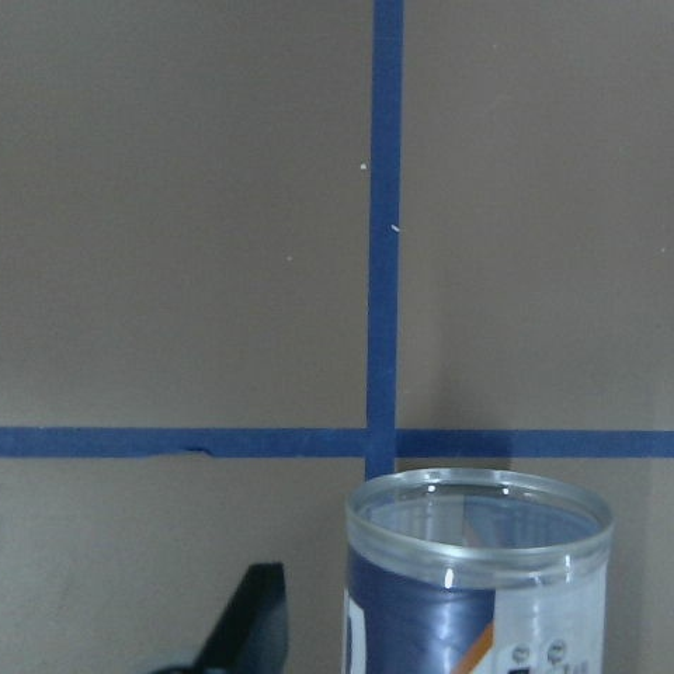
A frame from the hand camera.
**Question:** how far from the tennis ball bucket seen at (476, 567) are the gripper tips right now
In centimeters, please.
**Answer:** It's 1.0 centimeters.

